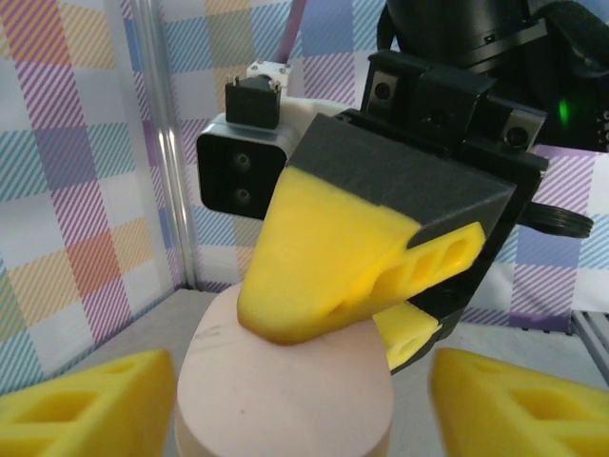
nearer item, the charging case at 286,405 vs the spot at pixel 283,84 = charging case at 286,405
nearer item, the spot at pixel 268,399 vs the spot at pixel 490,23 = spot at pixel 268,399
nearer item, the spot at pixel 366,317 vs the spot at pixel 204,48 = spot at pixel 366,317
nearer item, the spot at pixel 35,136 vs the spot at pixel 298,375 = spot at pixel 298,375
